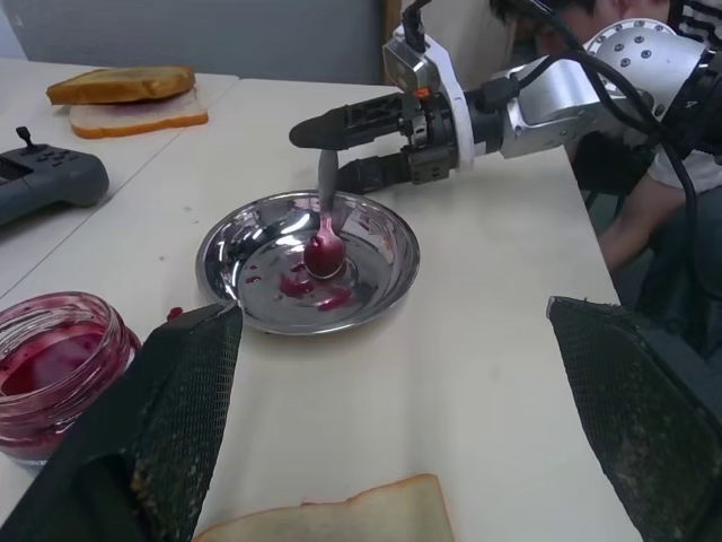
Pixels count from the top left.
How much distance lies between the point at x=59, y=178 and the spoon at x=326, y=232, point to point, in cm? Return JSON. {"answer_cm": 21.4}
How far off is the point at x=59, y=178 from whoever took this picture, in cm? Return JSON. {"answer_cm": 33.5}
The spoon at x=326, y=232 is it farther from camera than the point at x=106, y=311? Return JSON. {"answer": true}
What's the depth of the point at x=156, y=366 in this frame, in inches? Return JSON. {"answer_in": 2.6}
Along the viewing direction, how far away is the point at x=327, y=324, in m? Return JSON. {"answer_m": 0.248}
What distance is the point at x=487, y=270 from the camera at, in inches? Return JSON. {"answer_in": 12.2}
